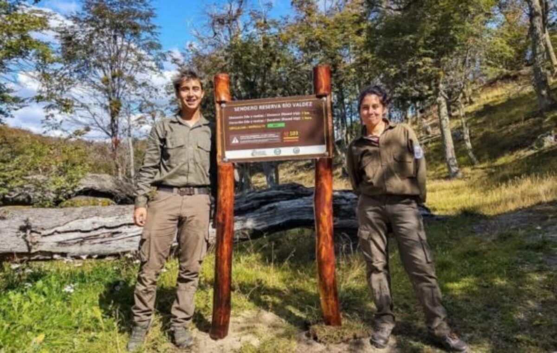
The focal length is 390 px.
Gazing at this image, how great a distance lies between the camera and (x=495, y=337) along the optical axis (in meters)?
3.68

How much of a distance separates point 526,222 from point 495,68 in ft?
42.0

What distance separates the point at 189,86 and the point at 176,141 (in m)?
0.54

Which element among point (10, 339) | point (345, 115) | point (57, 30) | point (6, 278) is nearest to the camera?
point (10, 339)

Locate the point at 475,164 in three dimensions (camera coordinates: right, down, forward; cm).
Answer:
(913, -55, 1794)

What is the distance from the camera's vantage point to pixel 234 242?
6840 millimetres

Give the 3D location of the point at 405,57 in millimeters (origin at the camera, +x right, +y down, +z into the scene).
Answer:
(5338, -5008, 16188)

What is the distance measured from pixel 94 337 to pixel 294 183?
459 cm

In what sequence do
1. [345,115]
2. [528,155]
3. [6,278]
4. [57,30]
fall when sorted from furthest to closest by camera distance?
[345,115]
[57,30]
[528,155]
[6,278]

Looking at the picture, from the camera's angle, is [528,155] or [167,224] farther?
[528,155]

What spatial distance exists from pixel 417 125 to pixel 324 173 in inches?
1171

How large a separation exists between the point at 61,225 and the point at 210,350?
3.42m

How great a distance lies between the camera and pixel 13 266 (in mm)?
5219

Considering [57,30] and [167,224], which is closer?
[167,224]

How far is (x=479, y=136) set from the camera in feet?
70.5

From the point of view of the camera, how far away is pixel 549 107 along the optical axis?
17375 mm

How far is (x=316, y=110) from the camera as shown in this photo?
3893 millimetres

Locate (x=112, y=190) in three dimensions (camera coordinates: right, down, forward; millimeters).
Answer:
(-4966, 409, 11531)

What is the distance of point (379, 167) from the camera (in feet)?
11.5

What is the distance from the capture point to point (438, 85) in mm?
16250

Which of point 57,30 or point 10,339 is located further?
point 57,30

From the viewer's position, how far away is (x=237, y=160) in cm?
397

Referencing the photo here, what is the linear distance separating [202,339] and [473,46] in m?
16.9
